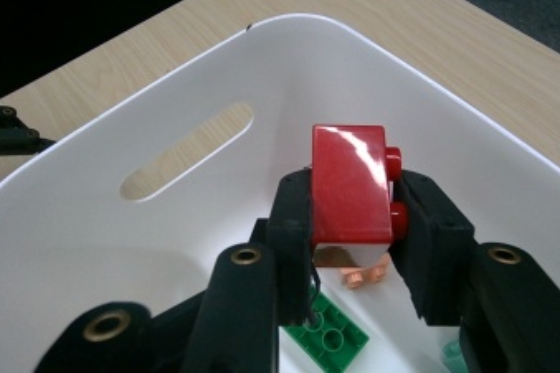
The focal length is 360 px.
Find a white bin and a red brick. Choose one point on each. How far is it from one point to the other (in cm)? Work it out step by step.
White bin: pixel (468, 151), depth ~ 15.6 cm
Red brick: pixel (349, 182), depth ~ 9.4 cm
Gap across the image ~ 5.8 cm
Depth gap = 15.6 - 9.4 = 6.2 cm
Distance = sqrt(gap across the image**2 + depth gap**2) = sqrt(5.8**2 + 6.2**2) = 8.5 cm
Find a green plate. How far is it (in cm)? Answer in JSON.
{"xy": [327, 337], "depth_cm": 21.6}
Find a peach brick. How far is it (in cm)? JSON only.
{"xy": [360, 276], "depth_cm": 24.2}
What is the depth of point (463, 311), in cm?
7.6
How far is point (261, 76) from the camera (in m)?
0.195
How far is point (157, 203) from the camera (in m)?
0.205
